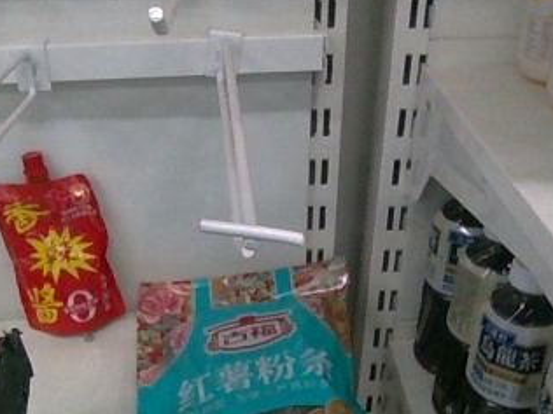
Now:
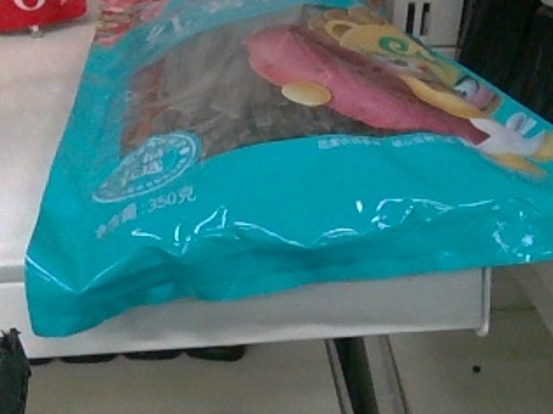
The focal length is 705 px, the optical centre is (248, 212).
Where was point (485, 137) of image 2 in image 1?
out of view
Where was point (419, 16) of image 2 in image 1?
[387, 297]
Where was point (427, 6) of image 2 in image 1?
[394, 290]
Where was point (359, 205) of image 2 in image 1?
out of view
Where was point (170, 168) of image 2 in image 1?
out of view
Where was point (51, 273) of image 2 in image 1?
out of view
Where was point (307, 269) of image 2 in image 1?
out of view
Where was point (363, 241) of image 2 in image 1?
out of view
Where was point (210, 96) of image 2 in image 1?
out of view
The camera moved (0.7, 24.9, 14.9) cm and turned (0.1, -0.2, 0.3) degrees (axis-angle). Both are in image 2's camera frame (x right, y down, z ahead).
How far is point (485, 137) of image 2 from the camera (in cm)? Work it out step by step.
Same point in image 1: out of view, so can't triangulate
Depth by eye ≈ 26.6 cm
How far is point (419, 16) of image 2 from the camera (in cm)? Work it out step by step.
Same point in image 1: (387, 297)
Lens distortion: small
Without the rotation = (387, 297) rotated by (-0.1, 0.2, -0.3) degrees = (390, 298)
Disparity in y = 298 - 16 = 282 px
Pixels from centre = 298 - 212 = 86 px
Depth = (focal length * move down - pixels from centre * move ahead) / disparity = (705 * 24.9 - 86 * 14.9) / 282 = (17554.5 - 1281.4) / 282 = 16273.1 / 282 = 57.7 cm
